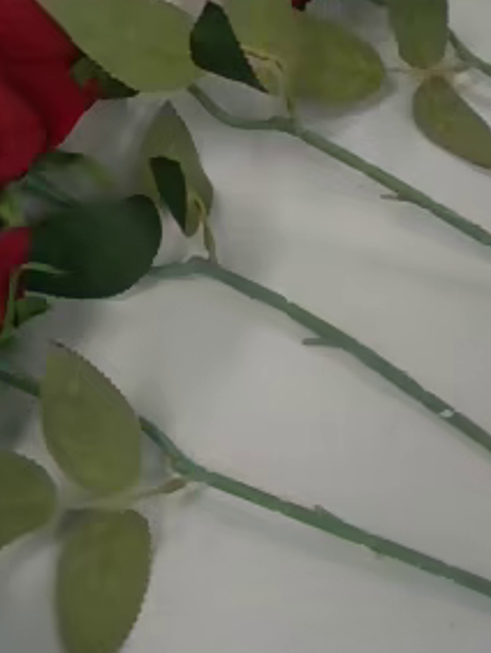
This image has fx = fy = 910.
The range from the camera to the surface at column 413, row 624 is 338 mm.
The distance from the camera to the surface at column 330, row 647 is 332 mm.
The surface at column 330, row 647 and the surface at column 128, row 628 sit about 71 mm from each other.
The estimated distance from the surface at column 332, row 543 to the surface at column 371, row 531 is 16 mm.
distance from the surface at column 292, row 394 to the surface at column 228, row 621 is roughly 89 mm
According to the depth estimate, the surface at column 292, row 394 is 368 mm from the camera.
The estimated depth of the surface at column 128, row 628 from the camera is 326 mm.
